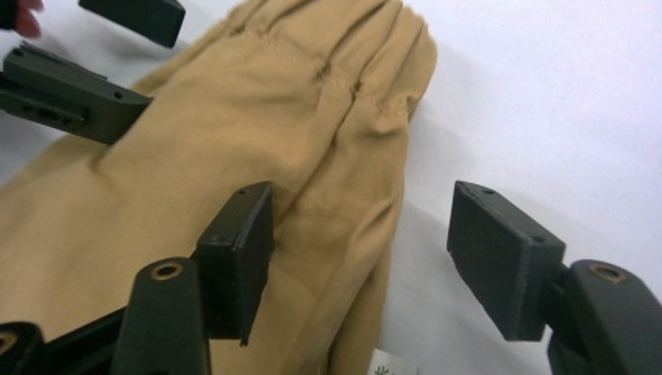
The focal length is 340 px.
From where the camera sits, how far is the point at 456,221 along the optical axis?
9.4 centimetres

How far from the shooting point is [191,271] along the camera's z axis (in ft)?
0.213

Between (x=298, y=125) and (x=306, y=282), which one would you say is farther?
(x=298, y=125)

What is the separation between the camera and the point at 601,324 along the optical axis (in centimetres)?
5.3

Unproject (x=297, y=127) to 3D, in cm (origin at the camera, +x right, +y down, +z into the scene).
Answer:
(-1.2, -2.3, 13.1)

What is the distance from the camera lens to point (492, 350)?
103 mm

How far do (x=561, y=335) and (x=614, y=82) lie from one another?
0.121m

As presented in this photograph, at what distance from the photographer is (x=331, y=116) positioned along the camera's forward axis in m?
0.127

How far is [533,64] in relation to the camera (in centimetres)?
14.2

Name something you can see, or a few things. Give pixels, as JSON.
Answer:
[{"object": "white label", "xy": [391, 366]}]

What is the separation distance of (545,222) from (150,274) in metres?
0.121

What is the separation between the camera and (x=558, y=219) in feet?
0.381

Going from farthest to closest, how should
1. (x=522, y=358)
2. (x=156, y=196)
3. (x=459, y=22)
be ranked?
1. (x=459, y=22)
2. (x=156, y=196)
3. (x=522, y=358)

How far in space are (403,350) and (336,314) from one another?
0.032 m

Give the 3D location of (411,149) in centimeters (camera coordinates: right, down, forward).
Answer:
(3.1, -1.5, 12.8)

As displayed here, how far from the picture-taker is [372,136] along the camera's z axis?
0.394 ft

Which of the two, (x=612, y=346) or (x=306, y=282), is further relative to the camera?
(x=306, y=282)

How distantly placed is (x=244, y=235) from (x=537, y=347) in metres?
0.084
